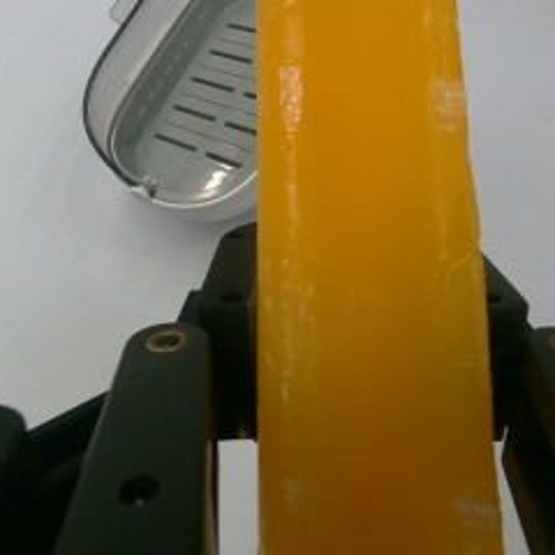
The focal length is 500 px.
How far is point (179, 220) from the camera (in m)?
0.25
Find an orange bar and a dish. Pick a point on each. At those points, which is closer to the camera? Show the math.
Orange bar: pixel (371, 287), depth ≈ 7.3 cm
Dish: pixel (179, 114), depth ≈ 22.9 cm
Comparison: 7.3 < 22.9
Closer to the camera: orange bar
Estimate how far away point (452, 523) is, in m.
0.07
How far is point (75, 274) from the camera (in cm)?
24.4
